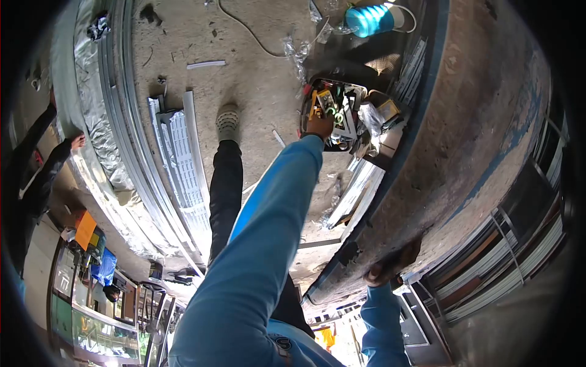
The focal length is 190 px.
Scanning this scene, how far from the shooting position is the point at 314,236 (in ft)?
5.79

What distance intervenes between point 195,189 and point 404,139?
110.8 cm

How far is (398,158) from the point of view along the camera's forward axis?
190 millimetres

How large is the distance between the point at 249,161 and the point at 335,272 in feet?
2.56

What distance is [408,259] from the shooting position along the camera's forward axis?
12.90 inches

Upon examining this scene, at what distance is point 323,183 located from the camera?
1.27 meters

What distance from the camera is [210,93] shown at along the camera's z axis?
704 millimetres

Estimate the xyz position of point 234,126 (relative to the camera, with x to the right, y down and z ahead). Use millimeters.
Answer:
(-246, -280, 793)

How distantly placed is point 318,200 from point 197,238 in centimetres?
102.7

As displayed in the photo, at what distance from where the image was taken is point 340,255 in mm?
361

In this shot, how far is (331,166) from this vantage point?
1.14 m

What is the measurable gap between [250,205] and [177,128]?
2.308 ft

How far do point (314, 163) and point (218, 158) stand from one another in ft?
1.73

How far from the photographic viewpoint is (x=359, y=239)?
0.30 m

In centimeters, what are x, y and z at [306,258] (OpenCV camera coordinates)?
(20.5, 82.6, 212.1)

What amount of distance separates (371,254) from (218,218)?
1.630 feet

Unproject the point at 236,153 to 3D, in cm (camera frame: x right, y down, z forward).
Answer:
(-23.2, -15.6, 80.2)

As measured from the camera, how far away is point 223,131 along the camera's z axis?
2.602ft
